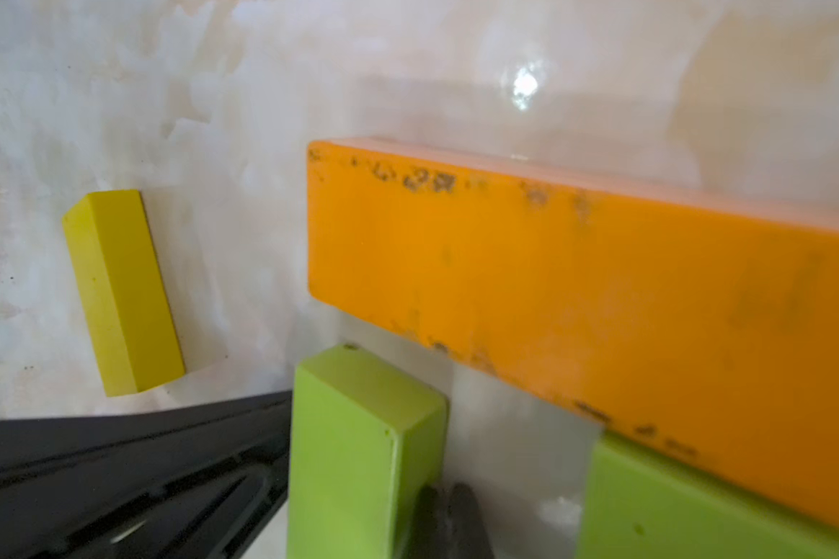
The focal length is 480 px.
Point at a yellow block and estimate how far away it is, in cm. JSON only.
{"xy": [107, 223], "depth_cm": 15.1}
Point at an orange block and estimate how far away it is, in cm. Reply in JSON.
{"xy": [746, 331], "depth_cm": 5.2}
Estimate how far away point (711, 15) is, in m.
0.062
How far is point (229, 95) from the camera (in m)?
0.125
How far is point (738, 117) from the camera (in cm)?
6.1
